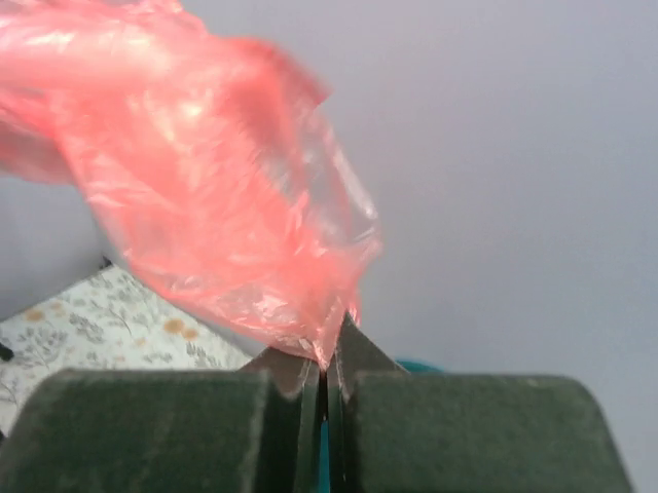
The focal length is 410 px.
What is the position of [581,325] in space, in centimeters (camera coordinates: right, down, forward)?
(27.2, 8.0, 43.2)

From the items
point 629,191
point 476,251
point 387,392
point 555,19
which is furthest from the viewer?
point 476,251

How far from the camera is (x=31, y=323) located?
755mm

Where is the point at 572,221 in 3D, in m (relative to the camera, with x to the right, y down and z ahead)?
(0.238, -0.029, 0.393)

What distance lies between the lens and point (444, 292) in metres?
0.50

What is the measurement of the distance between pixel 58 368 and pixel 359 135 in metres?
0.65

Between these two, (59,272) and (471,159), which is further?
(59,272)

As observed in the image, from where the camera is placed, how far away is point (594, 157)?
36.0cm

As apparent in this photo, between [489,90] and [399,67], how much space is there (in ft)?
0.31

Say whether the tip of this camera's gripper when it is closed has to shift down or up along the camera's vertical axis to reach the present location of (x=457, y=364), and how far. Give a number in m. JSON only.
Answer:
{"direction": "down", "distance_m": 0.134}

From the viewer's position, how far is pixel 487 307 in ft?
1.58

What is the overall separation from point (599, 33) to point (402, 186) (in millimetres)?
224

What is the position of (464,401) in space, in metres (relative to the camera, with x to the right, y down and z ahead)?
(0.011, 0.012, 0.032)

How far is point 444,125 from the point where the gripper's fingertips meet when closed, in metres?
0.33

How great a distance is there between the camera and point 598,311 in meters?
0.42

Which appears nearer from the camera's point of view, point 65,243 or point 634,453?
point 634,453

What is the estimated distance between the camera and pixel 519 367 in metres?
0.49

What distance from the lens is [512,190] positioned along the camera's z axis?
1.347ft

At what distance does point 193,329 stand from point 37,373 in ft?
0.86

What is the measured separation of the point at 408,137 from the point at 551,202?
0.527 ft

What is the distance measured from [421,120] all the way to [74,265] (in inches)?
32.46

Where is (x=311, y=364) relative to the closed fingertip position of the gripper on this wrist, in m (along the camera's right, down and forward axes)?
(-0.002, 0.005, -0.065)

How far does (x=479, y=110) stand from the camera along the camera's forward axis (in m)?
0.39

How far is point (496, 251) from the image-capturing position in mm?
447

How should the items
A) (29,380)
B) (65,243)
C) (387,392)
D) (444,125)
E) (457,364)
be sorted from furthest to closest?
1. (65,243)
2. (29,380)
3. (457,364)
4. (444,125)
5. (387,392)

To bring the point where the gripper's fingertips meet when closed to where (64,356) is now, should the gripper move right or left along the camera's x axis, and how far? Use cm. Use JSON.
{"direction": "left", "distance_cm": 47.0}

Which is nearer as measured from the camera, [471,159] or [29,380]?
[471,159]
